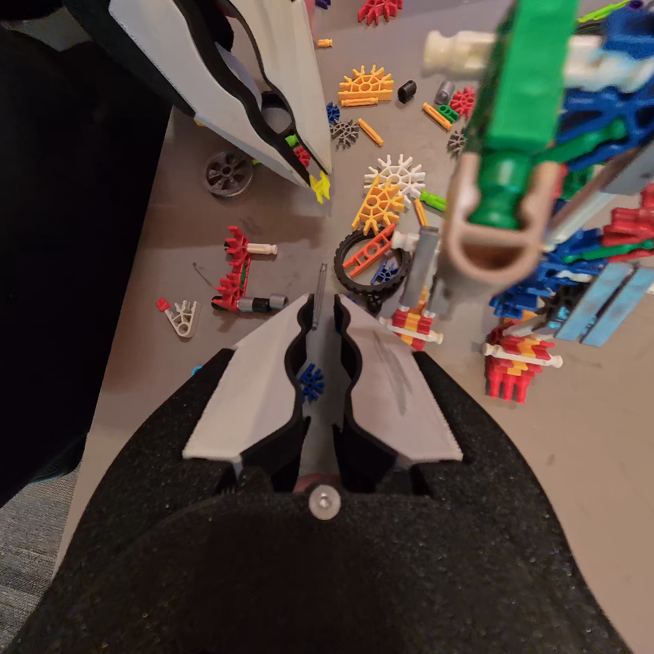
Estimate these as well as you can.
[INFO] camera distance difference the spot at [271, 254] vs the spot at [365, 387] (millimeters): 101
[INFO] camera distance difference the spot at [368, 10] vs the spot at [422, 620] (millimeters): 165
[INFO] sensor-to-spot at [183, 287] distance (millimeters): 188
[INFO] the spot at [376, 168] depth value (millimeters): 183
